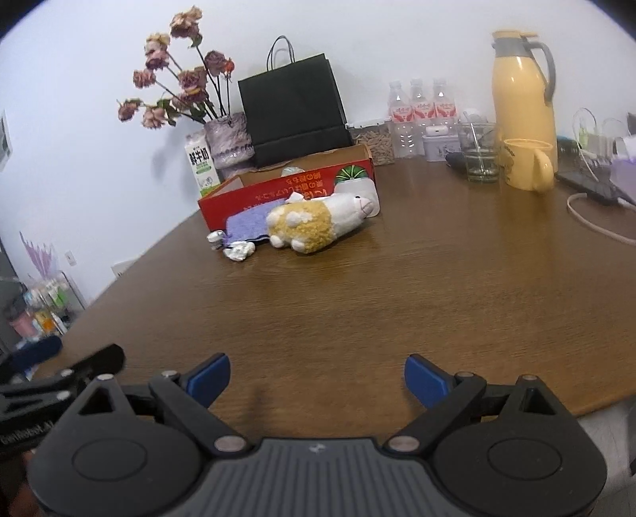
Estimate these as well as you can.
What depth does the camera see the surface at (244, 319) at? Reply in plain English.
It's roughly 11.0 in from the lens.
How far does the surface at (533, 93) lie from the point of view of this shot? Reply in plain English.
Its depth is about 14.1 in.
If I'm looking through this camera, how far away is the surface at (245, 305)? Reply in plain English.
It's roughly 11.9 in from the lens.
How far are the surface at (206, 213) and the surface at (244, 319) from each other? Reply in plain English.
I get 13.2 in.
What's the distance from my viewpoint to the surface at (421, 126)? Reply in plain English.
Looks like 26.5 in.
